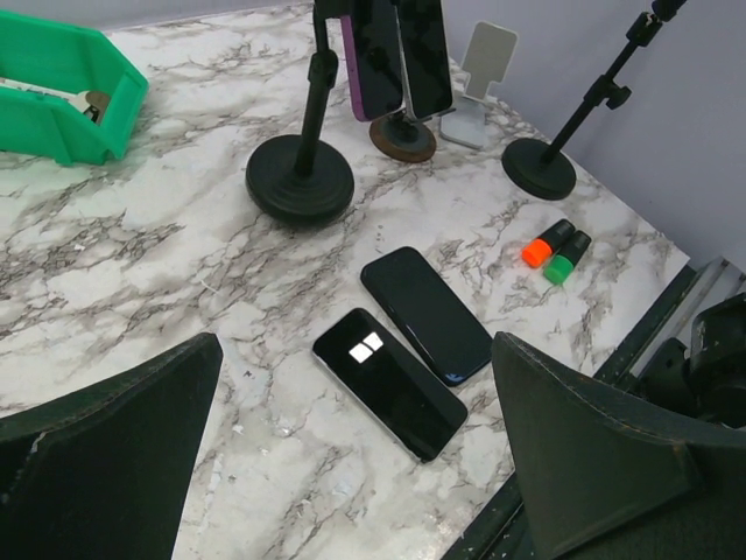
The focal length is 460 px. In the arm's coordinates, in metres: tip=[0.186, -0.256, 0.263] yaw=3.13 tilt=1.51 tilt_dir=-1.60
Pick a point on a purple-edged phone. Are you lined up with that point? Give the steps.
Purple-edged phone: at (368, 28)
Where the gripper would land if lowered straight down: (283, 500)
Offset right in the picture ≈ 0.004 m
Offset up in the picture ≈ 0.249 m
Picture right, in the arm's axes = (cos(yaw), sin(yaw)) = (cos(3.13), sin(3.13)) = (-1.000, 0.012)
Picture up, in the arm's axes = (-sin(yaw), cos(yaw)) = (-0.012, -1.000)
Move = offset right · picture right + offset up · picture up = 0.004 · (-1.000, 0.012) + 0.249 · (-0.012, -1.000) = (-0.007, -0.249) m
Target = tip + move = (0.186, -0.256) + (-0.007, -0.249) = (0.179, -0.505) m
Distance to move = √((-0.007)² + (-0.249)²) = 0.249 m
Lined up (within 0.02 m)? 0.249 ≥ 0.02, so no
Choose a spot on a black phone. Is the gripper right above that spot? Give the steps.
Black phone: at (358, 350)
Where the gripper would land if lowered straight down: (283, 500)
Offset right in the picture ≈ 0.052 m
Offset up in the picture ≈ 0.127 m
Picture right, in the arm's axes = (cos(yaw), sin(yaw)) = (cos(3.13), sin(3.13)) = (-1.000, 0.012)
Picture up, in the arm's axes = (-sin(yaw), cos(yaw)) = (-0.012, -1.000)
Move = offset right · picture right + offset up · picture up = 0.052 · (-1.000, 0.012) + 0.127 · (-0.012, -1.000) = (-0.054, -0.126) m
Target = tip + move = (0.186, -0.256) + (-0.054, -0.126) = (0.132, -0.382) m
Distance to move = √((-0.054)² + (-0.126)²) = 0.137 m
Lined up (within 0.02 m)? 0.137 ≥ 0.02, so no
